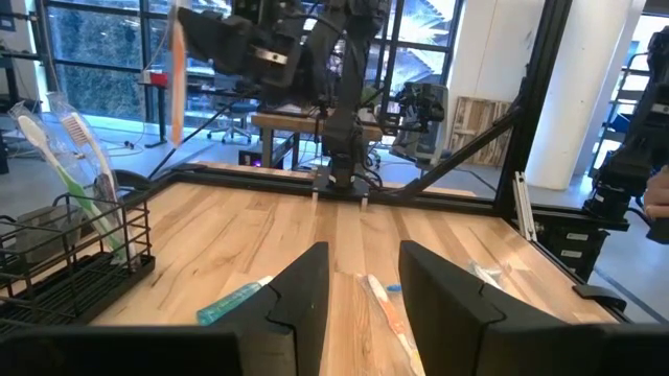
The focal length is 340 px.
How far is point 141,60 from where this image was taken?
155.44 inches

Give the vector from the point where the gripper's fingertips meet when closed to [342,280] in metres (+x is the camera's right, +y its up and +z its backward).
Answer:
(-0.003, -0.099, -0.337)

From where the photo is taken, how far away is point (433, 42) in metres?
4.12

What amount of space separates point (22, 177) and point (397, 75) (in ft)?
12.83

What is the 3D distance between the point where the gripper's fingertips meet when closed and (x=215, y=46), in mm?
341

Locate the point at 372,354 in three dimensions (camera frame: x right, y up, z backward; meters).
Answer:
(0.035, -0.159, -0.328)

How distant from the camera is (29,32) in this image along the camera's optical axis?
3411 mm

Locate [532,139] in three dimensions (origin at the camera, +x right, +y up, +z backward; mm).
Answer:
(402, 107, -691)

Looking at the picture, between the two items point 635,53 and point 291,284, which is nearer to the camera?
point 291,284

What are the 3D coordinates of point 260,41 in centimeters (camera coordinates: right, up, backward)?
(-8.8, 17.4, -39.0)

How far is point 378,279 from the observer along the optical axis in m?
0.46

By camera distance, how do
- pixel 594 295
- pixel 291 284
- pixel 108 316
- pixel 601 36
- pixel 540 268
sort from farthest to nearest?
pixel 601 36, pixel 540 268, pixel 594 295, pixel 108 316, pixel 291 284

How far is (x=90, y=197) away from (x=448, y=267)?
402 millimetres

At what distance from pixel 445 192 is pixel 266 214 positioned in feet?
1.46

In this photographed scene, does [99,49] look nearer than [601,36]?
No

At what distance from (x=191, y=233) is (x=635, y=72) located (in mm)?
4864

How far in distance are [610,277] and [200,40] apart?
9.838 ft

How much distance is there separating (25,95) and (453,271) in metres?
4.77

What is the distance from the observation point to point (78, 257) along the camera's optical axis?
1.362 ft

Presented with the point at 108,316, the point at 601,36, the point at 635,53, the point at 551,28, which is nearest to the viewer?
the point at 108,316

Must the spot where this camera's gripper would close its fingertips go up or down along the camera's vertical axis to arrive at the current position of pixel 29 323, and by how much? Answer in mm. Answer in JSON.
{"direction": "down", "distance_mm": 100}

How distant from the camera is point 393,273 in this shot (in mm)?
477

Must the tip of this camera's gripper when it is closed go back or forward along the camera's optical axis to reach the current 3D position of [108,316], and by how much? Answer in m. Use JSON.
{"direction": "forward", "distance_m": 0.227}

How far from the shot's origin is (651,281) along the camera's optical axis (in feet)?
7.73

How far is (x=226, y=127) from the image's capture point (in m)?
4.20

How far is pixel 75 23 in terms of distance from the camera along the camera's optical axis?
3.84 metres

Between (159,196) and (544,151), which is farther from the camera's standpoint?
(544,151)
